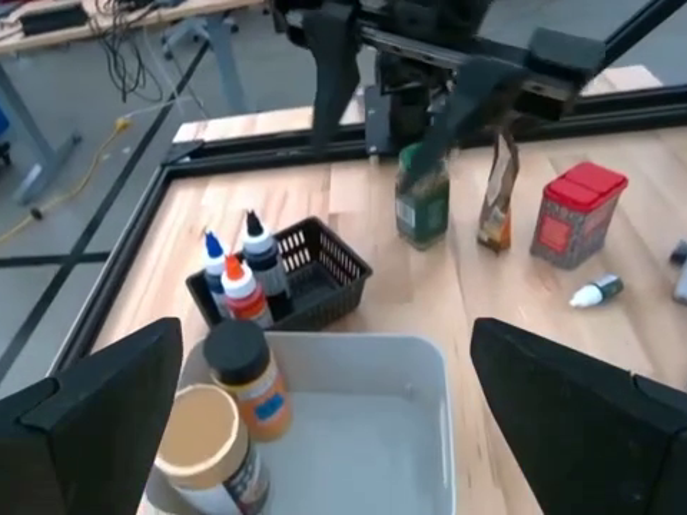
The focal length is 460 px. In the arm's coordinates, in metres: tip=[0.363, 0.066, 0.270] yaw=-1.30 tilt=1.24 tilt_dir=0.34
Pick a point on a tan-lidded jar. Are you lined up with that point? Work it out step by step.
Tan-lidded jar: pixel (202, 444)
Going straight down, the gripper lands: below the picture
Offset right in the picture ≈ -0.096 m
Offset up in the picture ≈ 0.072 m
Picture right, in the arm's axes = (cos(yaw), sin(yaw)) = (cos(-1.30), sin(-1.30)) = (0.267, -0.964)
Picture up, in the arm's axes = (-sin(yaw), cos(yaw)) = (0.964, 0.267)
Move = offset right · picture right + offset up · picture up = -0.096 · (0.267, -0.964) + 0.072 · (0.964, 0.267) = (0.044, 0.112) m
New position = tip + move = (0.363, 0.066) + (0.044, 0.112) = (0.407, 0.178) m
Distance to move = √(0.044² + 0.112²) = 0.120 m
Lined up (within 0.02 m)? 0.120 ≥ 0.02, so no
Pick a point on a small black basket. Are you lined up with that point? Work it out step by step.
Small black basket: pixel (319, 279)
Going straight down, the gripper lands: below the picture
Offset right in the picture ≈ -0.028 m
Offset up in the picture ≈ 0.307 m
Picture right, in the arm's axes = (cos(yaw), sin(yaw)) = (cos(-1.30), sin(-1.30)) = (0.267, -0.964)
Picture up, in the arm's axes = (-sin(yaw), cos(yaw)) = (0.964, 0.267)
Move = offset right · picture right + offset up · picture up = -0.028 · (0.267, -0.964) + 0.307 · (0.964, 0.267) = (0.288, 0.109) m
New position = tip + move = (0.363, 0.066) + (0.288, 0.109) = (0.651, 0.175) m
Distance to move = √(0.288² + 0.109²) = 0.308 m
Lined up (within 0.02 m)? 0.308 ≥ 0.02, so no
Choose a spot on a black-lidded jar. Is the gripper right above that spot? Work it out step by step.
Black-lidded jar: pixel (244, 375)
Going straight down, the gripper lands: below the picture
Offset right in the picture ≈ -0.076 m
Offset up in the picture ≈ 0.124 m
Picture right, in the arm's axes = (cos(yaw), sin(yaw)) = (cos(-1.30), sin(-1.30)) = (0.267, -0.964)
Picture up, in the arm's axes = (-sin(yaw), cos(yaw)) = (0.964, 0.267)
Move = offset right · picture right + offset up · picture up = -0.076 · (0.267, -0.964) + 0.124 · (0.964, 0.267) = (0.099, 0.106) m
New position = tip + move = (0.363, 0.066) + (0.099, 0.106) = (0.462, 0.172) m
Distance to move = √(0.099² + 0.106²) = 0.145 m
Lined up (within 0.02 m)? 0.145 ≥ 0.02, so no
